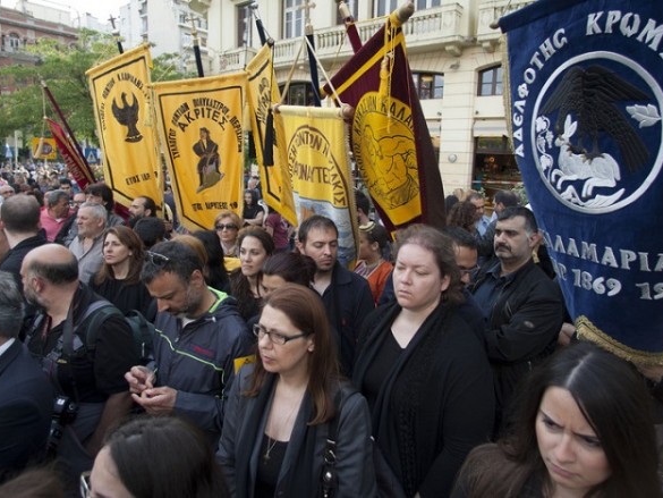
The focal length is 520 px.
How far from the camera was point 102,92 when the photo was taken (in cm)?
673

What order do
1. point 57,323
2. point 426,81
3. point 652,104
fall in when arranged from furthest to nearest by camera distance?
point 426,81 > point 57,323 > point 652,104

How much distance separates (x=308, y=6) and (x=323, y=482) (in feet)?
13.3

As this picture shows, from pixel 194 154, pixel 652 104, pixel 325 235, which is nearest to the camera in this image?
pixel 652 104

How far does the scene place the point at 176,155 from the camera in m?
5.85

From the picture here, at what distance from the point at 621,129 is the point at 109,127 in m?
6.36

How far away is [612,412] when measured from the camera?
1.57 m

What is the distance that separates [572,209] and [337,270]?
6.27ft

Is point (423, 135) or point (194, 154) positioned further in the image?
point (194, 154)

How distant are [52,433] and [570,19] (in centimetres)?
295

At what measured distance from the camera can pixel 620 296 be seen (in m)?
1.88

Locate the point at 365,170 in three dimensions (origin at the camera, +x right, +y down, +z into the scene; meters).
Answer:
(0.28, -0.65, 4.32)

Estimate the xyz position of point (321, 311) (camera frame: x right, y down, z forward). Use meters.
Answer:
(-0.05, 0.28, 2.30)

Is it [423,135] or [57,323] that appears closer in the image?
[57,323]

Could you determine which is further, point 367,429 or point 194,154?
point 194,154

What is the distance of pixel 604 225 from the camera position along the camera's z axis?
6.15ft

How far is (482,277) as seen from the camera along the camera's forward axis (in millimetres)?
4046

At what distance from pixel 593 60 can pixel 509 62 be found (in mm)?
388

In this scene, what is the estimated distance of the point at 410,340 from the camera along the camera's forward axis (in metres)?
2.44

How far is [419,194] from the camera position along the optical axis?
4.04 meters

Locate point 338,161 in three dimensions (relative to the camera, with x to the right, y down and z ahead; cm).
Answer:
(5, -71, 423)

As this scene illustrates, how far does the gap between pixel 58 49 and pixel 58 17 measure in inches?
2053

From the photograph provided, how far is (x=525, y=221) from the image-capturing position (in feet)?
11.5
